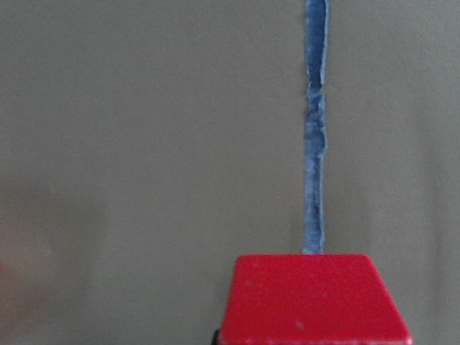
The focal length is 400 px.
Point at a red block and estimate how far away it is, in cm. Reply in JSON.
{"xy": [294, 299], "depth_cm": 10.1}
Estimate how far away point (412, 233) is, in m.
0.169
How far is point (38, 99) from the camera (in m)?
0.164
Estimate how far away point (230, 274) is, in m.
0.172
